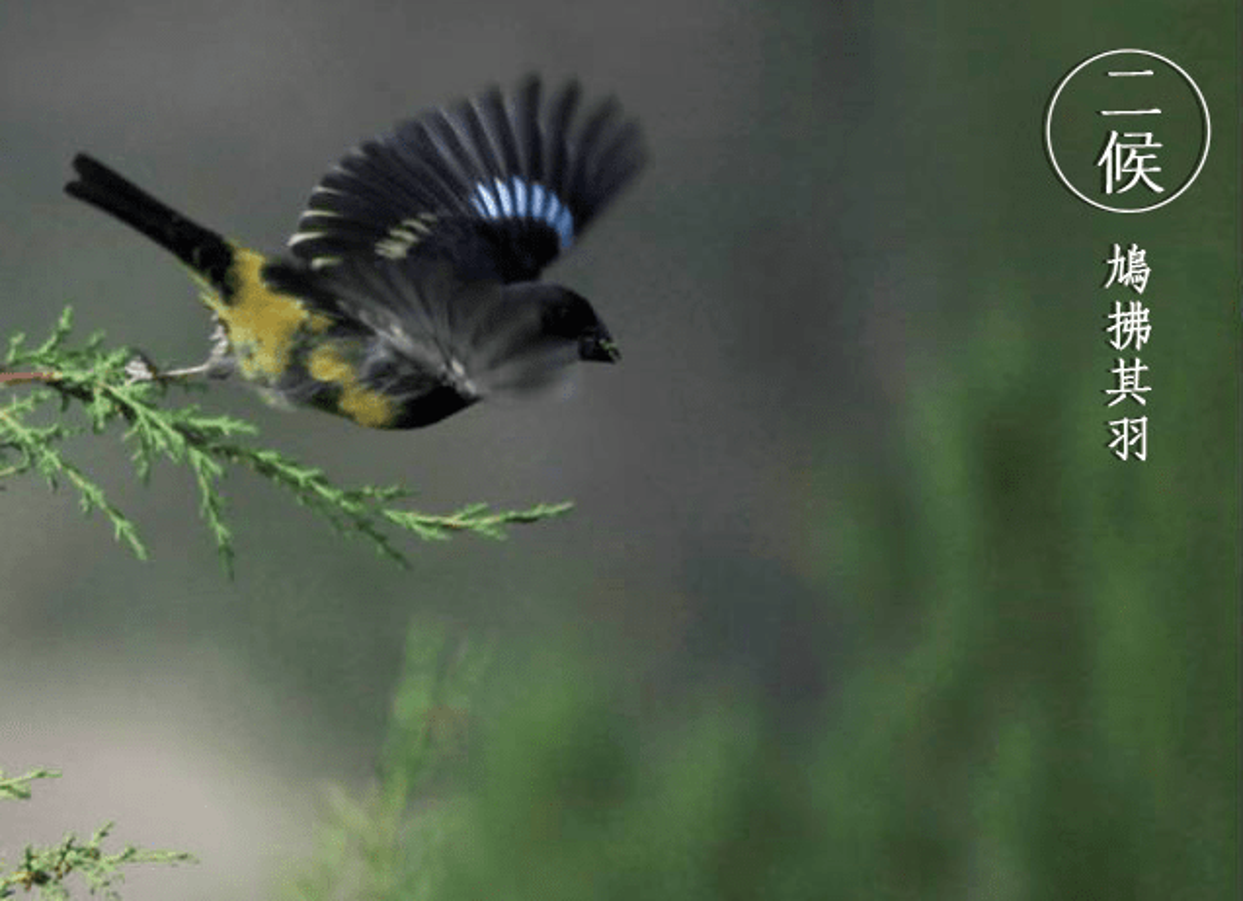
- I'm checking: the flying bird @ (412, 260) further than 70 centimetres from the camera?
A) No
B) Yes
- B) Yes
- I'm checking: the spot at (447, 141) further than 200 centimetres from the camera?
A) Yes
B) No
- B) No
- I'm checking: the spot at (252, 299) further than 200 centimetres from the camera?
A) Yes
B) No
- B) No
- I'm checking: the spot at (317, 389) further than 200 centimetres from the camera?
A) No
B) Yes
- A) No
